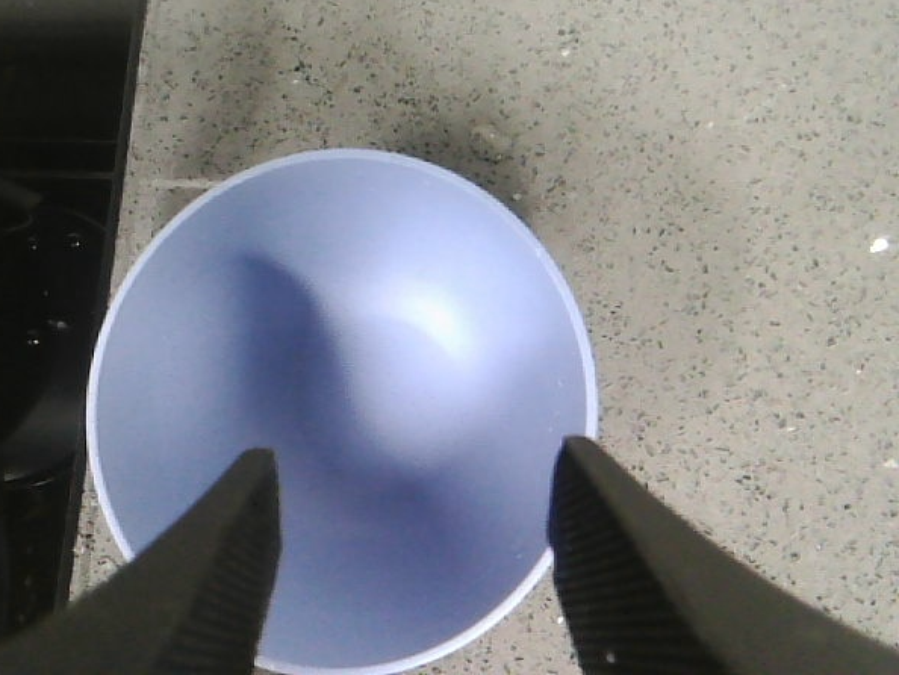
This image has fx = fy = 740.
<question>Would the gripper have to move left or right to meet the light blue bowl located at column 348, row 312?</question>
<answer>left</answer>
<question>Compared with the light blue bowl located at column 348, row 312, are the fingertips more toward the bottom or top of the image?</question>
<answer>bottom</answer>
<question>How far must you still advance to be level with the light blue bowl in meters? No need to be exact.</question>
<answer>0.16</answer>
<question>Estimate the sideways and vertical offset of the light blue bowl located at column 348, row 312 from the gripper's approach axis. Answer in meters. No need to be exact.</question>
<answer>left: 0.03 / down: 0.03</answer>
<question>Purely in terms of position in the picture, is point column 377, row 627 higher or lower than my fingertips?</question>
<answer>lower</answer>
